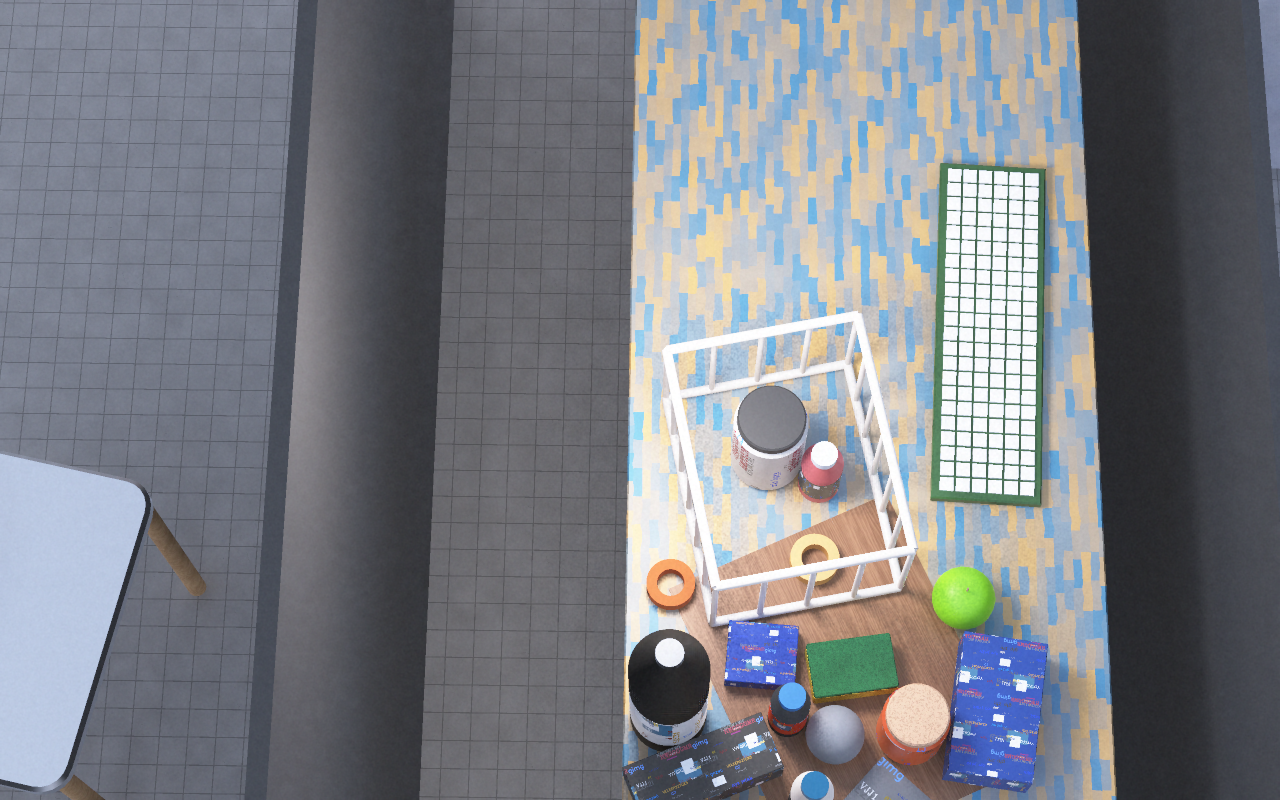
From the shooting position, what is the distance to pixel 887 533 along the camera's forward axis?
2.864 m

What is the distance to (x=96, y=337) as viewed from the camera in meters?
3.892

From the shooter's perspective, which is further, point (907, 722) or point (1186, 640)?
point (1186, 640)

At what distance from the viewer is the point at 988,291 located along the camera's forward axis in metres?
2.959

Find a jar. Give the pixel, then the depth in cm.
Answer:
(913, 724), 269.7 cm

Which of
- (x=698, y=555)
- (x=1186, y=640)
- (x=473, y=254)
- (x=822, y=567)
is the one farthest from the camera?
(x=473, y=254)

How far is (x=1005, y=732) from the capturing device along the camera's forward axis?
8.982 feet

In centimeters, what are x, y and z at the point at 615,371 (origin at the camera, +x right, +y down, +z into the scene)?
(-3.9, -4.5, 386.9)

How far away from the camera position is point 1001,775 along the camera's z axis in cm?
272.2

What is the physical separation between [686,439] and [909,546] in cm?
27.5

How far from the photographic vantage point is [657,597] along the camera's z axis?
9.297 ft

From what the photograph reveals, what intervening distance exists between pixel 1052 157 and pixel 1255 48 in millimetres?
321

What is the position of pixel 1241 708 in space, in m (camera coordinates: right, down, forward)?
(0.685, 0.351, 2.779)

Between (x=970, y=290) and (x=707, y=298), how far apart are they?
12.56 inches

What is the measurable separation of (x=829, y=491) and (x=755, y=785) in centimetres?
35.2

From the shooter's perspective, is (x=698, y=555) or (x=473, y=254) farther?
(x=473, y=254)

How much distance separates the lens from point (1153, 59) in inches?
131.00

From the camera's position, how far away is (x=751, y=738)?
8.998 ft
